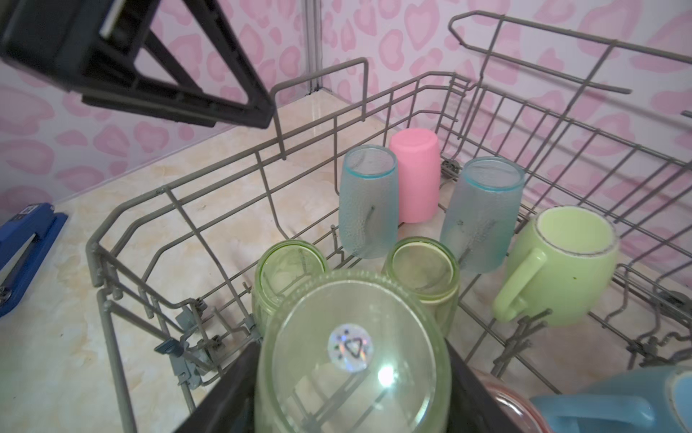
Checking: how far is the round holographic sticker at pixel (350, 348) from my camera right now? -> 2.8in
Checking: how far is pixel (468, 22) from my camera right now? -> 16.2in
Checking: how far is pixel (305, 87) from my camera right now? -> 28.6in
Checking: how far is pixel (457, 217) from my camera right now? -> 10.8in
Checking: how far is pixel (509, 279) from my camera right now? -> 9.4in
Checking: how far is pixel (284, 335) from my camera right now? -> 2.8in
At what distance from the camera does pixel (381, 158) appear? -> 10.1in
